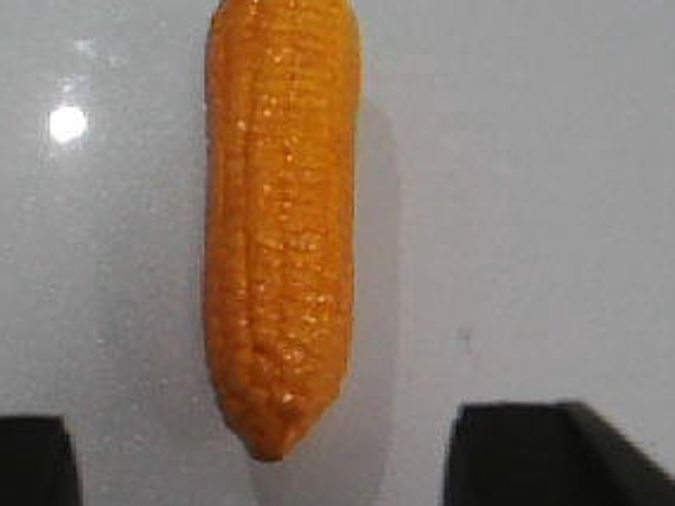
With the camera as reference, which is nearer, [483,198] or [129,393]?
[129,393]

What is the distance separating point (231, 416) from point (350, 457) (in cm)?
3.8

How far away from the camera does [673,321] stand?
327 mm

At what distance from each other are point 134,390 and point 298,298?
0.198 feet

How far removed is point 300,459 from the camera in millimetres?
311

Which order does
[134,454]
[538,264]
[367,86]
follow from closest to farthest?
1. [134,454]
2. [538,264]
3. [367,86]

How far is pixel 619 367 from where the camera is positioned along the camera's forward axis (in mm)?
322

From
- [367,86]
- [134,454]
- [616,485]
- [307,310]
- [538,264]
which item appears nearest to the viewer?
[616,485]

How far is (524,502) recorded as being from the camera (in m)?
0.101

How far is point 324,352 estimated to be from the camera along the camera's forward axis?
0.289 m

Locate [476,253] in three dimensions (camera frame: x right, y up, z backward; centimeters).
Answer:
(3.9, 0.0, -33.5)

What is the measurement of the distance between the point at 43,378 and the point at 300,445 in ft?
0.238

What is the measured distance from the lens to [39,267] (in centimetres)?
33.2

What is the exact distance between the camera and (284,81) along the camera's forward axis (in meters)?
0.306

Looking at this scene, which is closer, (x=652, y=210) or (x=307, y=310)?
(x=307, y=310)

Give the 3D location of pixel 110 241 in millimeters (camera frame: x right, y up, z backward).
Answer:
(-66, 3, -336)

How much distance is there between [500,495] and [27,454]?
0.133 ft

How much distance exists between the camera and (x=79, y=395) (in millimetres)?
317

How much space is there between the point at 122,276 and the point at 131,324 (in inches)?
0.58

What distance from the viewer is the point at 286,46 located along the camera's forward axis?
311 mm

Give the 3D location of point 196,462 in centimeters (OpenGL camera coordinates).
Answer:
(-3.7, -5.5, -31.0)

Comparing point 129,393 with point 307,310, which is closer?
point 307,310

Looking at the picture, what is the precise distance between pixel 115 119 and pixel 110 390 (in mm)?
86
